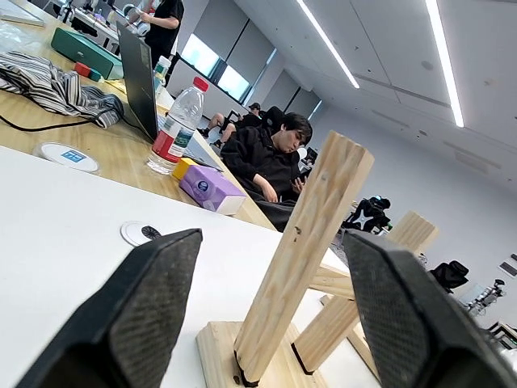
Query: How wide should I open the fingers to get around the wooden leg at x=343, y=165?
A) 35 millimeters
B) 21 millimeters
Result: A
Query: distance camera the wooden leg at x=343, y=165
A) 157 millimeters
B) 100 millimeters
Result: A
